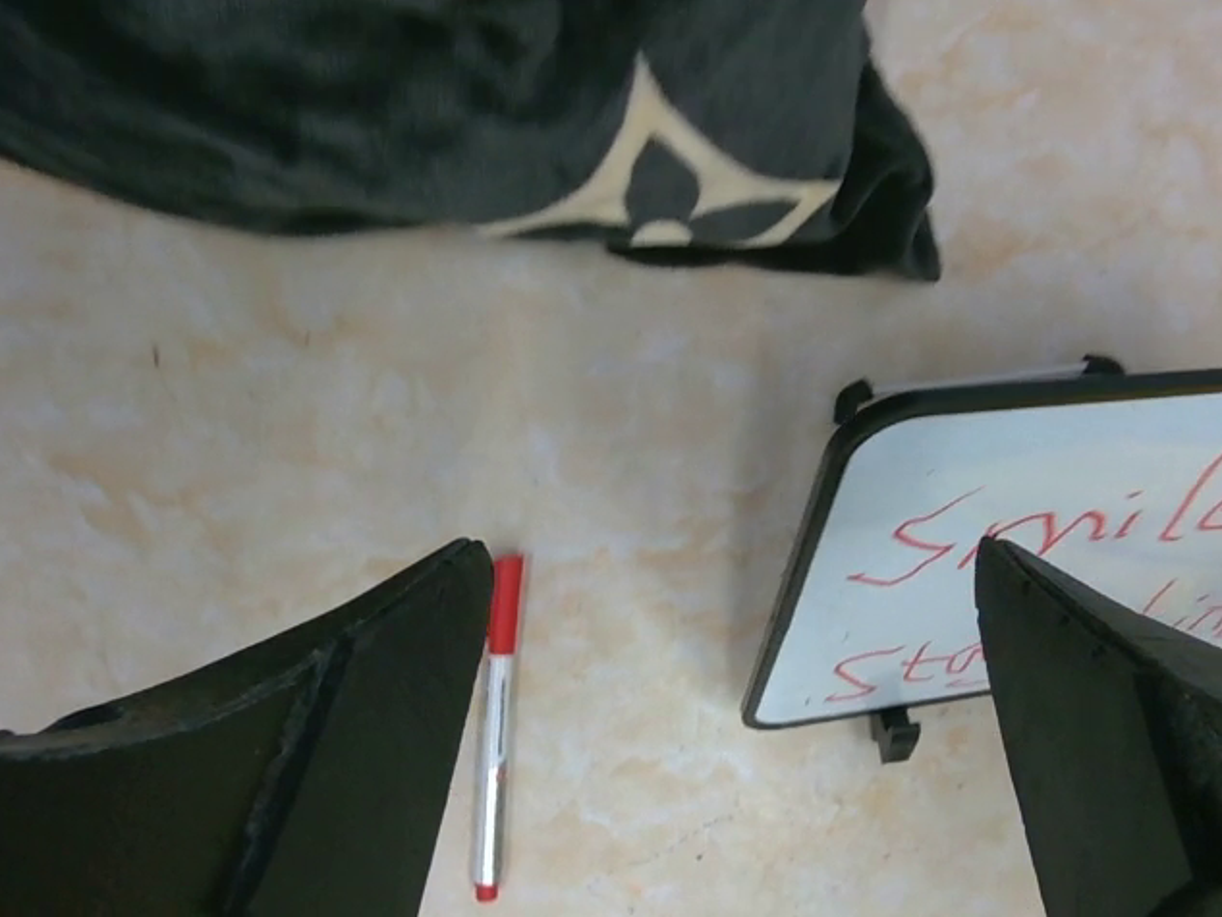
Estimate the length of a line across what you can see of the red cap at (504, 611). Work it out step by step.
Physical span ≈ 4.1 cm
Edge pixels: (501, 654), (510, 556)
Span in the image = √((510 − 501)² + (654 − 556)²) = 98 px
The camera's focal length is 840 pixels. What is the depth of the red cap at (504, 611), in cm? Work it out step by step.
Distance = focal length × physical span ÷ span in the image = 840 × 4.1 ÷ 98 = 35.1 cm
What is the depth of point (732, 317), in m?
0.388
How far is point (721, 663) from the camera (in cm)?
37.6
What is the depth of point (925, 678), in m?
0.345
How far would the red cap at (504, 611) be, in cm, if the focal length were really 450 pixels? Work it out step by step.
Distance = focal length × physical span ÷ span in the image = 450 × 4.1 ÷ 98 = 18.8 cm
